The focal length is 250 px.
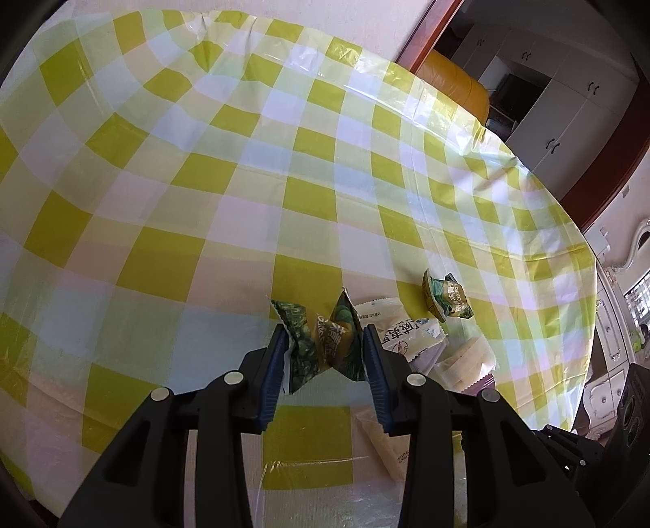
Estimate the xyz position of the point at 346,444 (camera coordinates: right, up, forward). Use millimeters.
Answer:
(13, -111, 131)

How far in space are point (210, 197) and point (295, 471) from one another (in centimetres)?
22.3

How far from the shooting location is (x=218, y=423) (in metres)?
0.056

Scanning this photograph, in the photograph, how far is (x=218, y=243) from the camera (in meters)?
0.181

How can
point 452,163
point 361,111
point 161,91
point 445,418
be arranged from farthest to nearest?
point 452,163, point 361,111, point 161,91, point 445,418

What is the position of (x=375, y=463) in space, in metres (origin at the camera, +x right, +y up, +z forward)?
(0.033, -0.129, 0.128)

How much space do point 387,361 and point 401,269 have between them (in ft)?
0.547

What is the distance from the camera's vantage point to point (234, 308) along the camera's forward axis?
0.518ft

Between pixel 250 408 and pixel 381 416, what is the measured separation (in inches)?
1.68

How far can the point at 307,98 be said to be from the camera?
1.045ft

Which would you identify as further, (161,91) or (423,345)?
(161,91)

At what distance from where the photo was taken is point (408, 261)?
25.8 cm

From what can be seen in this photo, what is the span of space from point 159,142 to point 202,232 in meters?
0.133

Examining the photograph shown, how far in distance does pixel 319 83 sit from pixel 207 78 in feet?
0.584

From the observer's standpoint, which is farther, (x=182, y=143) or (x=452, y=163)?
(x=452, y=163)

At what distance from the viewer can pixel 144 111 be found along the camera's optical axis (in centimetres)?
18.1

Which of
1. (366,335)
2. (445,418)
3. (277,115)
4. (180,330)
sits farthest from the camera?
(277,115)

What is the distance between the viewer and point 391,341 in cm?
14.8

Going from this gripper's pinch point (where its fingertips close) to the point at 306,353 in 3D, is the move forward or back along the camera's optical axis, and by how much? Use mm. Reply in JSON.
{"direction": "back", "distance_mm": 18}

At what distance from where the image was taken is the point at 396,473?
11.8 cm

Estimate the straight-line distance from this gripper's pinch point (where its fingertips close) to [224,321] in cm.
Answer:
6.8

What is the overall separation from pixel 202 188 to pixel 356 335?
0.190 metres

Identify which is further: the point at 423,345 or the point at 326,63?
the point at 326,63

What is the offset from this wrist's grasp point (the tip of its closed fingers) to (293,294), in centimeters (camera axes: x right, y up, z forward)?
(-2.4, 1.7, 5.1)

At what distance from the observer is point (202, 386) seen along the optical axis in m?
0.121

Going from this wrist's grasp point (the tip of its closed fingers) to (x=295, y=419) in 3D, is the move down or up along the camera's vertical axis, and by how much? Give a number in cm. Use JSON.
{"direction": "down", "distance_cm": 5.6}

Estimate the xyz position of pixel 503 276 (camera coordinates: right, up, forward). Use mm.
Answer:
(294, -11, 339)
